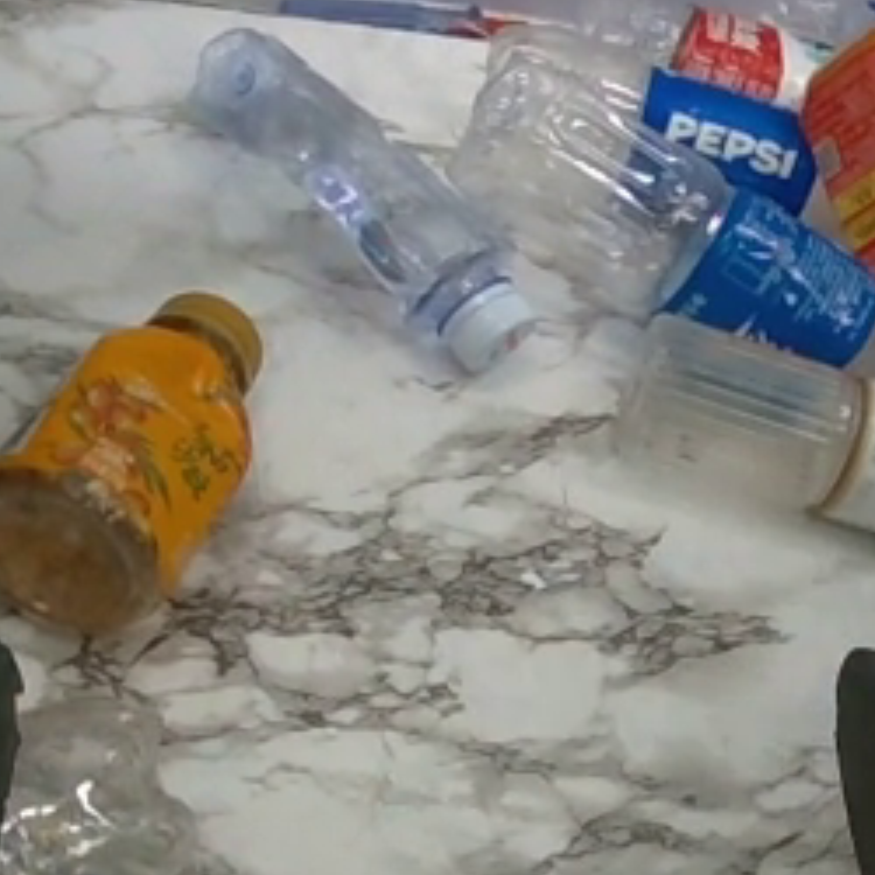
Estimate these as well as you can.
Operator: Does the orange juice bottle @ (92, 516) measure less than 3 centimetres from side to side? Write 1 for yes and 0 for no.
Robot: 0
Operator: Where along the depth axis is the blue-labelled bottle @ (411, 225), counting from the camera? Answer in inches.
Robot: ~19.8 inches
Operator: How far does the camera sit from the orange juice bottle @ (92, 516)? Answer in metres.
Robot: ~0.374 metres
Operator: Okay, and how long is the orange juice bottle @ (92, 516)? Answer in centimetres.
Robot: ~11.8 centimetres
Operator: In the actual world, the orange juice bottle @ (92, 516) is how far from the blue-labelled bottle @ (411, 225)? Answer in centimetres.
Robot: ~18.5 centimetres
